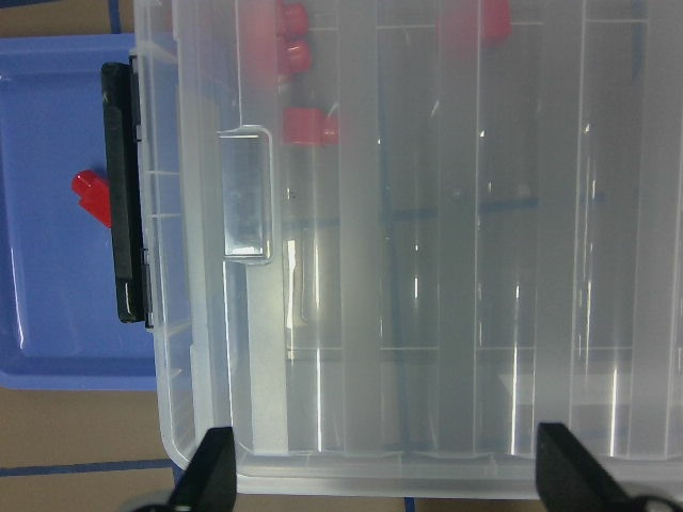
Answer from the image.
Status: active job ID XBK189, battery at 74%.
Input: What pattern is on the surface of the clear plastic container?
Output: Straight parallel ridges
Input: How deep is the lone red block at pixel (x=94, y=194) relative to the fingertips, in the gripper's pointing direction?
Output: 295 mm
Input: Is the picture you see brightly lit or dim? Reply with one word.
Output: Dim
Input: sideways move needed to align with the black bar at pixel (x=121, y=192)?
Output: 161 mm to the left
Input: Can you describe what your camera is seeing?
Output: A clear plastic container with a black latch and a few red pieces visible through it sits partly over a blue tray, with two dark gripper fingers at the bottom edge.
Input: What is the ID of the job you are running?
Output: XBK189
